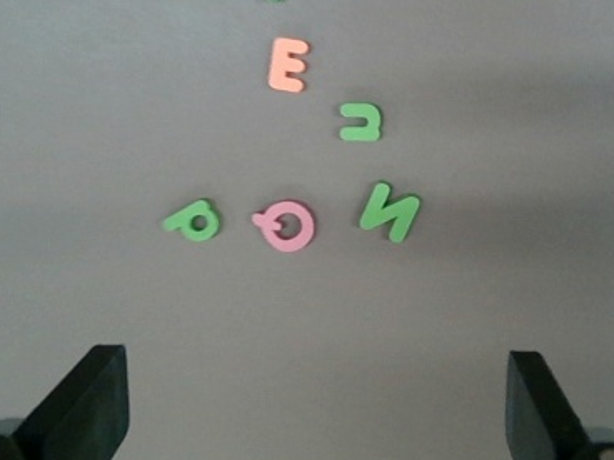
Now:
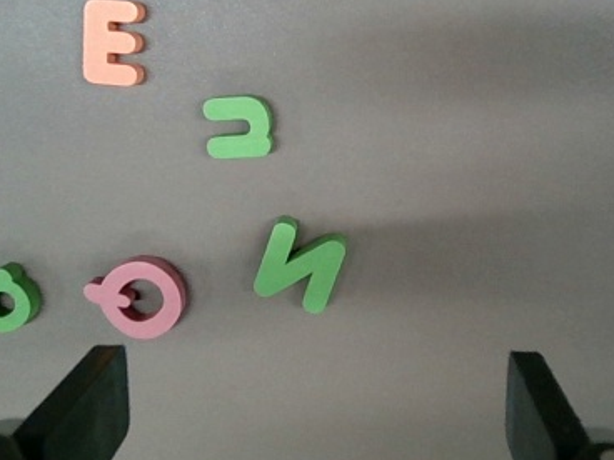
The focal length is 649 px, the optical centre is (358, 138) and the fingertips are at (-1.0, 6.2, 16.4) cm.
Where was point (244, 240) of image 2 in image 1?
[355, 193]
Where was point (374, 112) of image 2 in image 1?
[445, 119]
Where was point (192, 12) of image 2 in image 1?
[338, 50]
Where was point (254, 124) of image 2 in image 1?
[370, 120]
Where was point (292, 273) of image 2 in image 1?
[384, 215]
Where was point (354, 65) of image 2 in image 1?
[435, 90]
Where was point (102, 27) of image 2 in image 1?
[284, 55]
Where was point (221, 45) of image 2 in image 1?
[353, 71]
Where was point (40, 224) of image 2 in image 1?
[228, 174]
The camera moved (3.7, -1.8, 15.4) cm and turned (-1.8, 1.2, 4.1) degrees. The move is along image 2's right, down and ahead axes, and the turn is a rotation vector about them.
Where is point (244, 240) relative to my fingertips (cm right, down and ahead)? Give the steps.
Match in image 1: (355, 193)
Lens distortion: small
Without the rotation = (355, 193) rotated by (1.8, -1.2, -4.1) degrees = (345, 173)
Shift in x = 345 - 244 = 101 px
Pixels from centre = 345 - 358 = -13 px
Depth = (focal length * move right - pixels from centre * move ahead) / shift = (649 * 3.7 - (-13) * 15.4) / 101 = (2401.3 - (-200.2)) / 101 = 2601.5 / 101 = 25.8 cm
Right of the camera = (x - centre x) * depth / focal length = (244 - 358) * 25.8 / 649 = -4.5 cm
Down from the camera = (y - centre y) * depth / focal length = (240 - 138) * 25.8 / 649 = 4.1 cm
From the fingertips = (right, down, depth) - fingertips = (-4.5, 4.1, 25.8) - (-1.0, 6.2, 16.4) = (-3.5, -2.1, 9.4) cm
Between the fingers? no
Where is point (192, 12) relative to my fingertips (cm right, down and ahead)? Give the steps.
Match in image 1: (338, 50)
Lens distortion: small
Without the rotation = (338, 50) rotated by (1.8, -1.2, -4.1) degrees = (317, 31)
Shift in x = 317 - 192 = 125 px
Pixels from centre = 317 - 358 = -41 px
Depth = (focal length * move right - pixels from centre * move ahead) / shift = (649 * 3.7 - (-41) * 15.4) / 125 = (2401.3 - (-631.4)) / 125 = 3032.7 / 125 = 24.3 cm
Right of the camera = (x - centre x) * depth / focal length = (192 - 358) * 24.3 / 649 = -6.2 cm
Down from the camera = (y - centre y) * depth / focal length = (12 - 138) * 24.3 / 649 = -4.7 cm
From the fingertips = (right, down, depth) - fingertips = (-6.2, -4.7, 24.3) - (-1.0, 6.2, 16.4) = (-5.2, -10.9, 7.9) cm
Between the fingers? no
